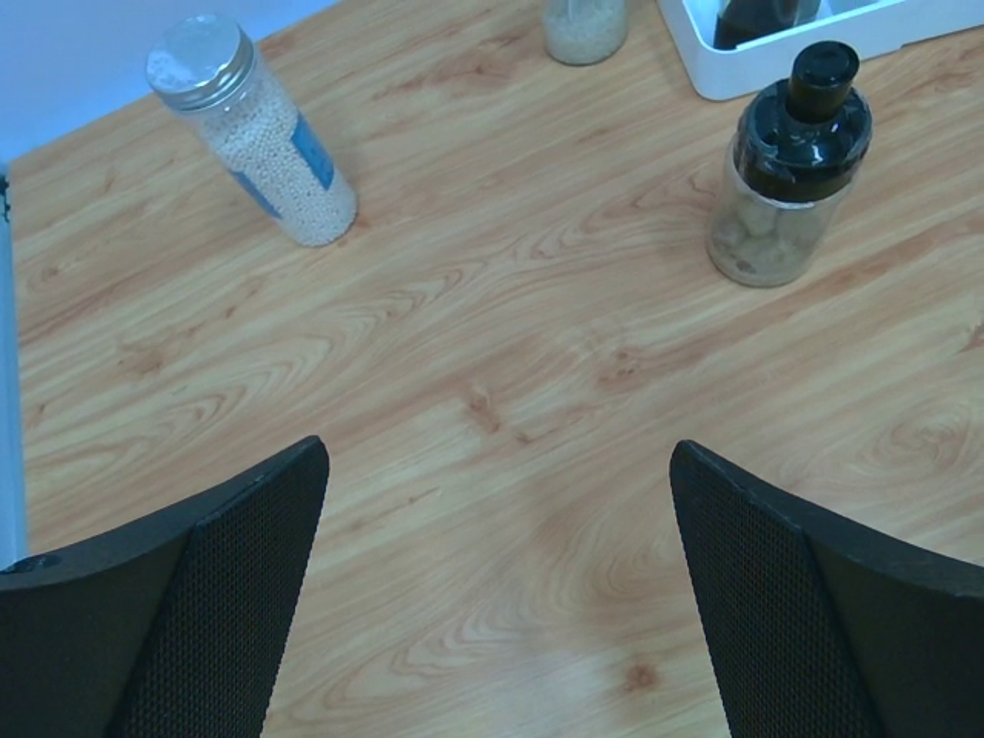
> Robot, is the bottle at pixel x=797, y=149 under 20in from your finger tips?
Yes.
> Give me the depth of the white tray at pixel x=877, y=26. Answer in inches. Reply in plain English.
I'd say 14.9in.
> I want to know how far the small spice jar at pixel x=586, y=31 is from the camera. Answer in inches. Reply in plain English.
Maybe 16.9in.
> how much do we shift the wrist sideways to center the fingers on the white tray at pixel x=877, y=26
Answer in inches. Reply in plain English.
9.4in right, approximately.
> The small spice jar at pixel x=586, y=31 sits on which side of the fingers, left or right? Reply in plain English.
Easy: right.
